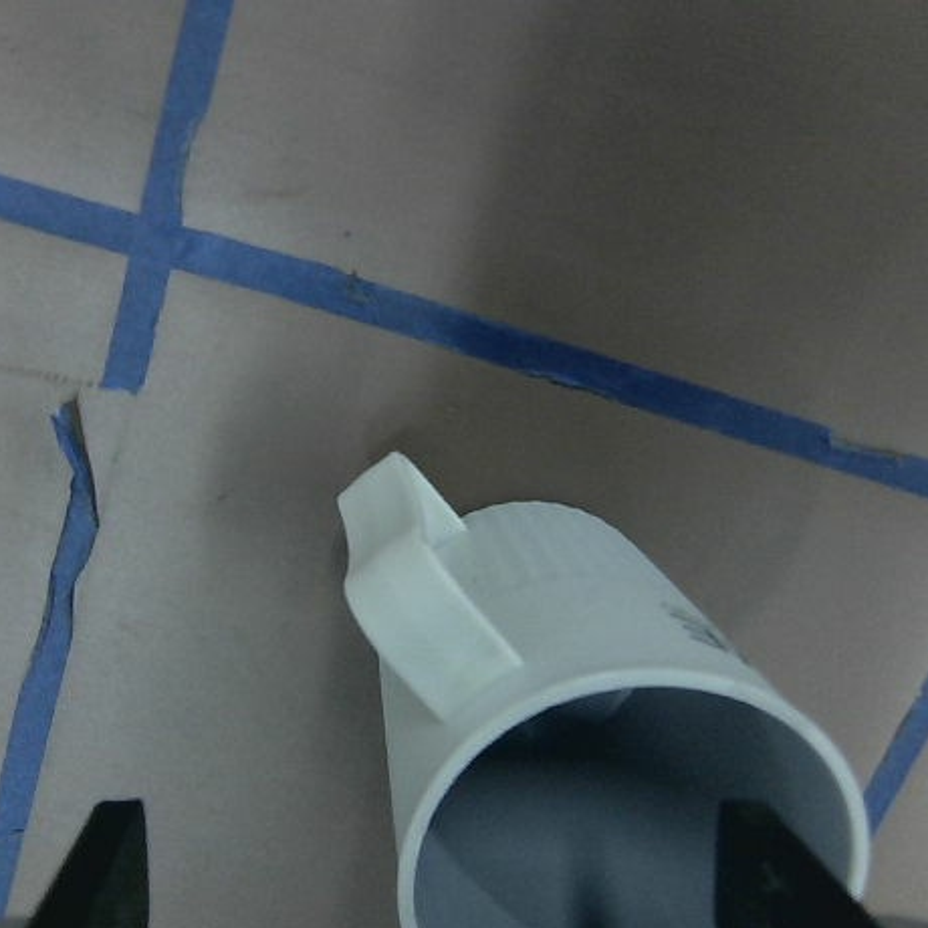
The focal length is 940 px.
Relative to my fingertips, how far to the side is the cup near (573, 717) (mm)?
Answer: Looks like 46 millimeters right.
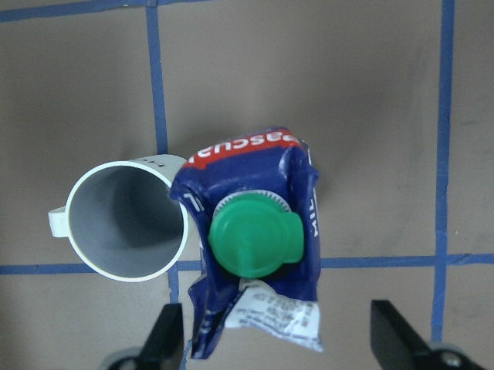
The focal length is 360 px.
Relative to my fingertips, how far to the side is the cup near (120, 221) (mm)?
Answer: Looks like 118 millimeters left.
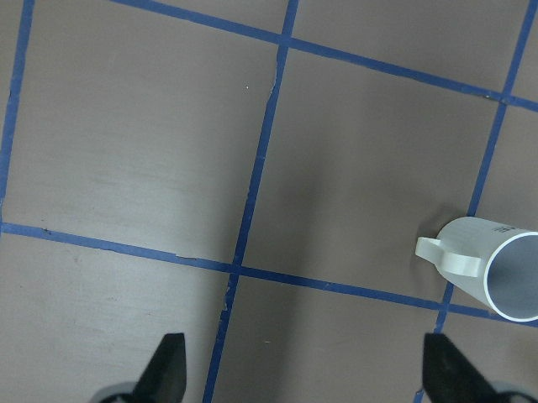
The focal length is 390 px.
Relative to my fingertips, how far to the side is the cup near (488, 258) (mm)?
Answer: Looks like 174 millimeters right.
